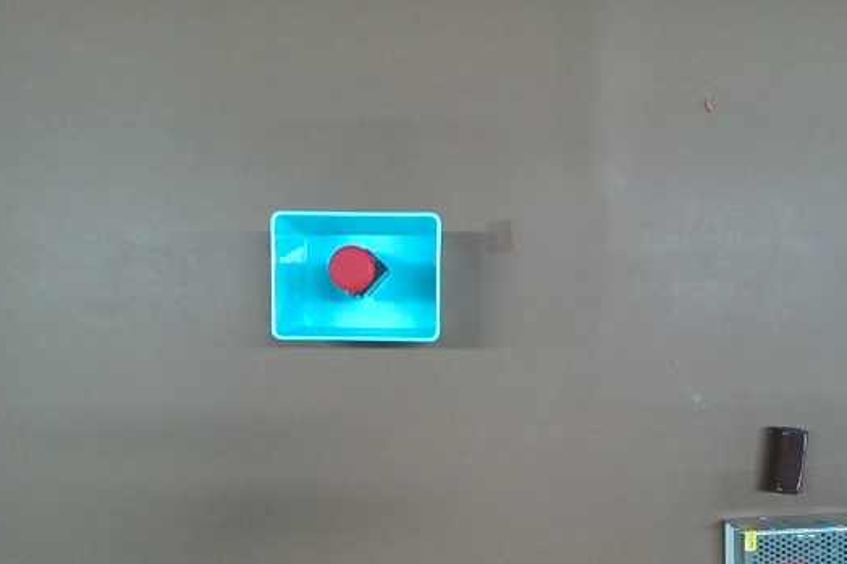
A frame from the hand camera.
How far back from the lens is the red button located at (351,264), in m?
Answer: 0.517 meters
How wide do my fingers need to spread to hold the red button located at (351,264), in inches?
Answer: 1.6 inches
